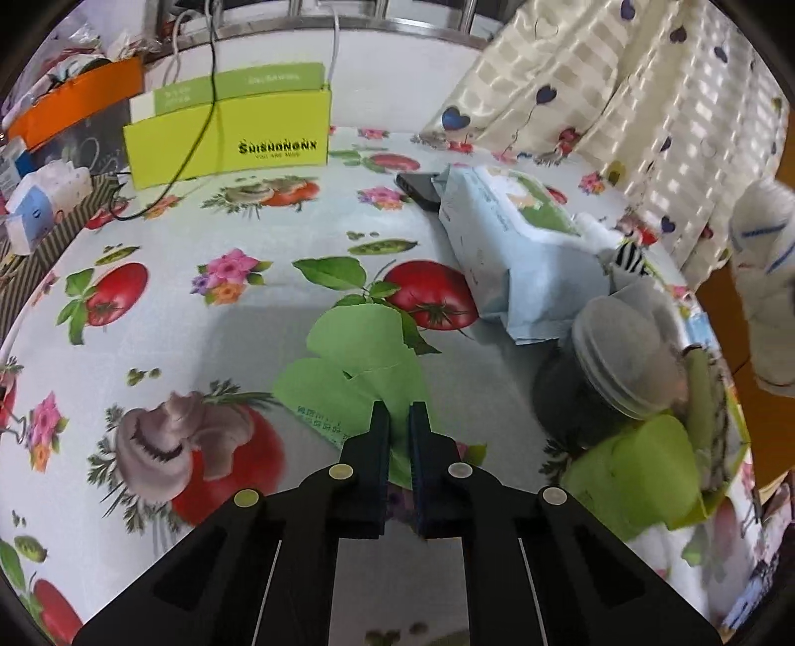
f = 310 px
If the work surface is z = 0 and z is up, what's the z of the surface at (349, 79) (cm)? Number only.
9.8
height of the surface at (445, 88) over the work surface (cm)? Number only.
10.5
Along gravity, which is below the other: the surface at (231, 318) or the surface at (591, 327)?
surface at (231, 318)
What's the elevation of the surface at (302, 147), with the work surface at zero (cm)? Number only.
2.4
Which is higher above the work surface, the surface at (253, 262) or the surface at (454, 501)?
surface at (454, 501)
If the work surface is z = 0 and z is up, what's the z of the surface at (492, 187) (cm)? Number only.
6.6
